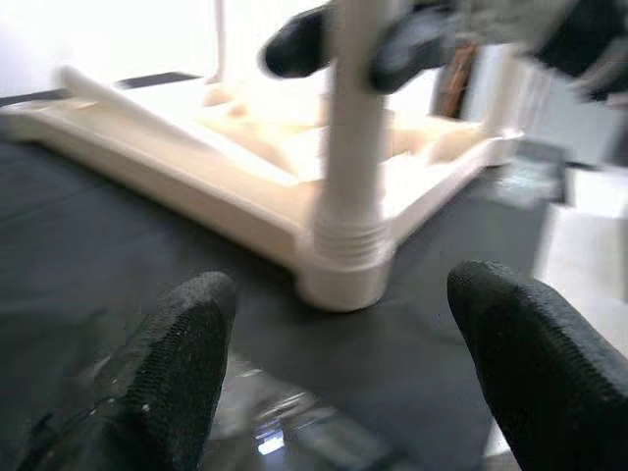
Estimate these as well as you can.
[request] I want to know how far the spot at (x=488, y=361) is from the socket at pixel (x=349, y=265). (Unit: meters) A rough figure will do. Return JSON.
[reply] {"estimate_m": 0.18}
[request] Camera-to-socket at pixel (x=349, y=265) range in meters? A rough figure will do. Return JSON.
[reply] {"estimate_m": 0.26}
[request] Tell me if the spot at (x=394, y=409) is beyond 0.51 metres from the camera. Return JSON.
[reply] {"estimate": false}
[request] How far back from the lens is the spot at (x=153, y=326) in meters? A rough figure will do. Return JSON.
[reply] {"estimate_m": 0.07}
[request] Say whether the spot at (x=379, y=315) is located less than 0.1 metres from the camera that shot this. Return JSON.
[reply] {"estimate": false}
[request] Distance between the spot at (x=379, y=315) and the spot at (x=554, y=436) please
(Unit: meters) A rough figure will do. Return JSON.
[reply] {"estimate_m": 0.21}
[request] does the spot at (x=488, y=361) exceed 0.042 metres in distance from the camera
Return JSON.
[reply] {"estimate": true}
